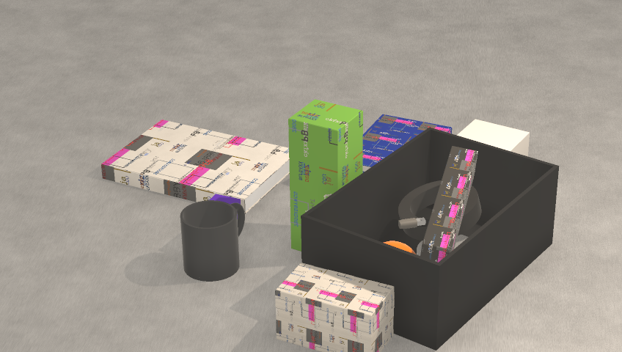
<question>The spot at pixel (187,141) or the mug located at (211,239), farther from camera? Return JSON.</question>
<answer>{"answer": "spot at pixel (187,141)"}</answer>
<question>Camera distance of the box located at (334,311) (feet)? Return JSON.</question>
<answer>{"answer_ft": 5.1}</answer>
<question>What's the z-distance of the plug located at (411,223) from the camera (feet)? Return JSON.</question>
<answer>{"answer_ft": 5.6}</answer>
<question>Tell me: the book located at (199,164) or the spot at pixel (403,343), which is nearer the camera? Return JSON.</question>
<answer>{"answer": "spot at pixel (403,343)"}</answer>
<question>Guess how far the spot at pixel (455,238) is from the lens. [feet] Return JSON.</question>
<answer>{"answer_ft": 5.4}</answer>
